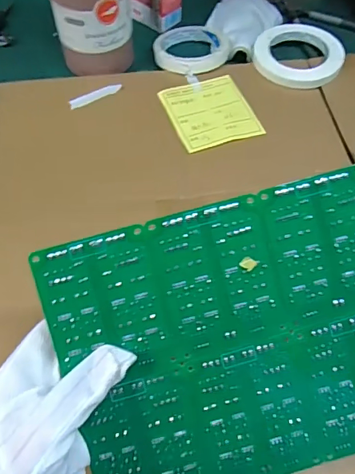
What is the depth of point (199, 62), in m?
0.570
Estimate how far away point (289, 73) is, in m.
0.559
